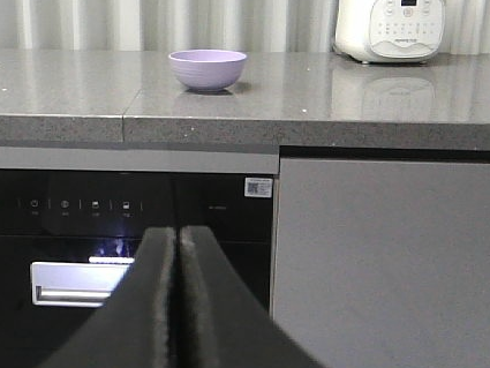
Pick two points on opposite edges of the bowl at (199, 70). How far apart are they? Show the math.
True size ≈ 11.4 cm
Edges: (172, 70), (241, 70)
Size in the image = 241 - 172 = 69 px
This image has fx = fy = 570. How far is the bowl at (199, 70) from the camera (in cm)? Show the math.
Distance from the camera = focal length · true size / size in the image = 570 · 11.4 / 69 = 94.2 cm
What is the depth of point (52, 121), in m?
0.812
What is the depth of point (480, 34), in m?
1.338
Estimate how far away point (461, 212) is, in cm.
82.1
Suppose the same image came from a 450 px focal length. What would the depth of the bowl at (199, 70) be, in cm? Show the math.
Distance from the camera = focal length · true size / size in the image = 450 · 11.4 / 69 = 74.3 cm
